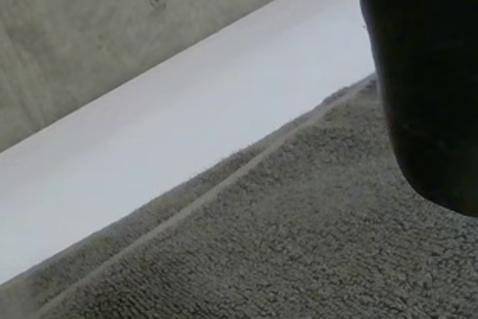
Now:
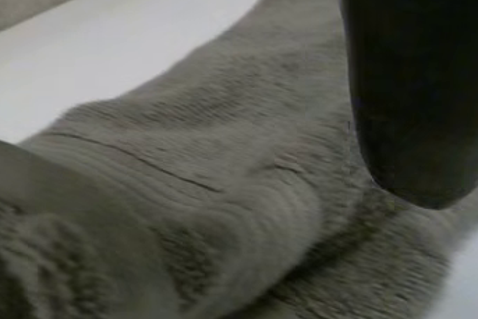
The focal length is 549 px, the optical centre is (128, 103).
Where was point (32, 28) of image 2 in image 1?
[215, 45]
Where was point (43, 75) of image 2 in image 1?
[257, 85]
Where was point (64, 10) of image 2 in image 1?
[242, 26]
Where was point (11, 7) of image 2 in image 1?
[189, 27]
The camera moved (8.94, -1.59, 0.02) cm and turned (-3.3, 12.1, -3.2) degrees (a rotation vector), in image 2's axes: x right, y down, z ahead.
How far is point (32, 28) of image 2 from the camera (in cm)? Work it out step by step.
Match in image 1: (215, 45)
Lens distortion: small
Without the rotation = (215, 45) rotated by (3.3, -12.1, 3.2) degrees = (103, 15)
Disparity in x = 103 - 32 = 71 px
Pixels from centre = 103 - 128 = -25 px
Depth = (focal length · move right - pixels from centre · move ahead) / disparity = (549 · 8.94 - (-25) · 0.02) / 71 = (4908.06 - (-0.5)) / 71 = 4908.56 / 71 = 69.1 cm
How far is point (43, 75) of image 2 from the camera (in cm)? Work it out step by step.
Match in image 1: (257, 85)
Lens distortion: small
Without the rotation = (257, 85) rotated by (3.3, -12.1, 3.2) degrees = (141, 58)
Disparity in x = 141 - 43 = 98 px
Pixels from centre = 141 - 128 = 13 px
Depth = (focal length · move right - pixels from centre · move ahead) / disparity = (549 · 8.94 - 13 · 0.02) / 98 = (4908.06 - 0.26) / 98 = 4907.8 / 98 = 50.1 cm
